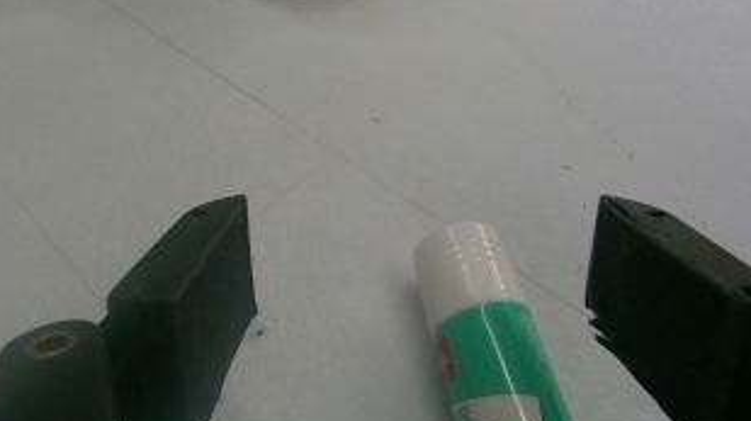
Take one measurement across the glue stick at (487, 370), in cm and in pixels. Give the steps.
Physical size ≈ 2.4 cm
Edges: (447, 384), (546, 351)
Size in the image = √((546 - 447)² + (384 - 351)²) = 104 px
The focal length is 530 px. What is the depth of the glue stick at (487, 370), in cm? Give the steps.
Distance = focal length · physical size / size in the image = 530 · 2.4 / 104 = 12.2 cm
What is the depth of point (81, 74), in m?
0.236
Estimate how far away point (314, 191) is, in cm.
18.7
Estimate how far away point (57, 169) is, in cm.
19.7
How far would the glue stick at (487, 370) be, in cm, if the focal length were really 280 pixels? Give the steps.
Distance = focal length · physical size / size in the image = 280 · 2.4 / 104 = 6.5 cm
